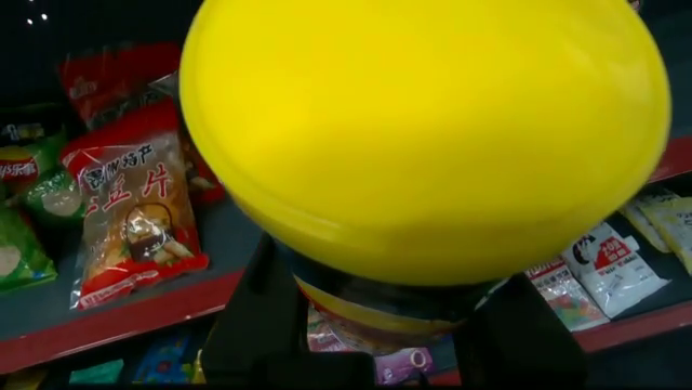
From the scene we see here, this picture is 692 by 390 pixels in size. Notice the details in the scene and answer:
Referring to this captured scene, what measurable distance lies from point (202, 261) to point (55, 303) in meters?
0.24

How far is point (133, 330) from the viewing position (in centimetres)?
43.8

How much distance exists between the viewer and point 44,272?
0.53 m

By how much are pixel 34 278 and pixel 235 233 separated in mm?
327

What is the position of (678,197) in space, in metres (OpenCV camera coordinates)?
(0.756, -0.005, 0.792)

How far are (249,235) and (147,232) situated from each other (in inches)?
4.94

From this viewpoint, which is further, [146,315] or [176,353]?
[176,353]

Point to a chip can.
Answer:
(421, 129)

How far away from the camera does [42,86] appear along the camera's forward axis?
1.848 feet

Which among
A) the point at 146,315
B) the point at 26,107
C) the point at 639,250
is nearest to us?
the point at 146,315

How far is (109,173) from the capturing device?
1.634ft

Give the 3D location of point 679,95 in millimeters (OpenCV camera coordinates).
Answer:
(404, -125, 423)

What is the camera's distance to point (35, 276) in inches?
20.53

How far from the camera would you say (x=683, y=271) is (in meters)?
0.68

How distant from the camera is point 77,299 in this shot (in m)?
0.46

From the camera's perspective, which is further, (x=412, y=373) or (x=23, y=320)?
(x=412, y=373)

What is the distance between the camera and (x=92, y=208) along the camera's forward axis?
496 millimetres

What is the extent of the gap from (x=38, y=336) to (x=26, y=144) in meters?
0.30
